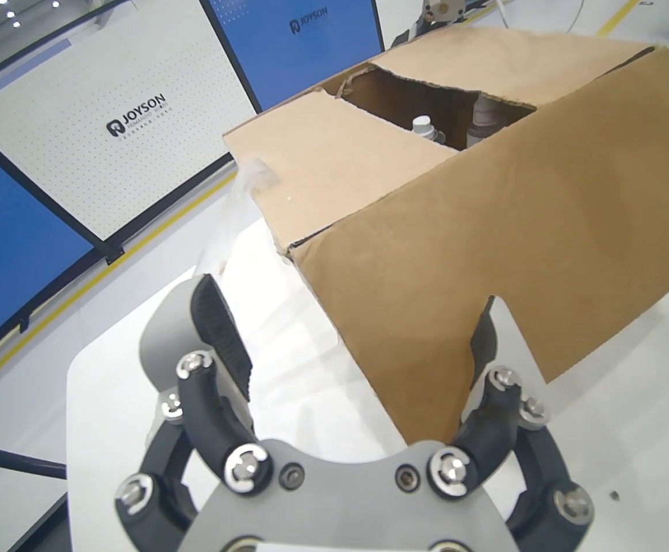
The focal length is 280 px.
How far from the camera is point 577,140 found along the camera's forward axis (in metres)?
0.136

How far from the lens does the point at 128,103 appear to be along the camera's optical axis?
169.3 cm

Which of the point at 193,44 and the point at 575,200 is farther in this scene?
the point at 193,44

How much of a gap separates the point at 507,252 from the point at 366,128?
0.142m

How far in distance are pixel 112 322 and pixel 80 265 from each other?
0.701 meters

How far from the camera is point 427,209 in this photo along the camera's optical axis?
12.8cm

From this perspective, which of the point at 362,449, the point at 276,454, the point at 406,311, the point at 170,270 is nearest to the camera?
the point at 276,454

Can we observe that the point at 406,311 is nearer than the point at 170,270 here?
Yes

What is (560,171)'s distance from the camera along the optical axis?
13.6cm

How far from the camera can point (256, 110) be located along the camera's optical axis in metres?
2.184

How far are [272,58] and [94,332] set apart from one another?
2199 millimetres

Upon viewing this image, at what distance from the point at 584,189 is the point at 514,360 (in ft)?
0.386

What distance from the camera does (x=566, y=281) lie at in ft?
0.415

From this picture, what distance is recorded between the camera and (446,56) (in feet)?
0.861

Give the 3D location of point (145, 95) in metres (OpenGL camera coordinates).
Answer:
(-1.187, 1.132, -1.726)

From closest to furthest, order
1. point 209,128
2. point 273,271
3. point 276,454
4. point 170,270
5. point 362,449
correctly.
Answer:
point 276,454, point 362,449, point 273,271, point 170,270, point 209,128

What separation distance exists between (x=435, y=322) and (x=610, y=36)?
10.496 ft

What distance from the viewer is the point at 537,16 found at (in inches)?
93.43

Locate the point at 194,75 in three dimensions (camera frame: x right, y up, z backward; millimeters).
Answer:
(-935, 1336, -1840)

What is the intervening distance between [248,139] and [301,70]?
252.5 cm

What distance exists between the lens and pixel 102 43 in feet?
4.904

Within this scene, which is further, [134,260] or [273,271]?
[134,260]

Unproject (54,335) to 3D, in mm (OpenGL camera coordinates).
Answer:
(-1648, -345, -1585)
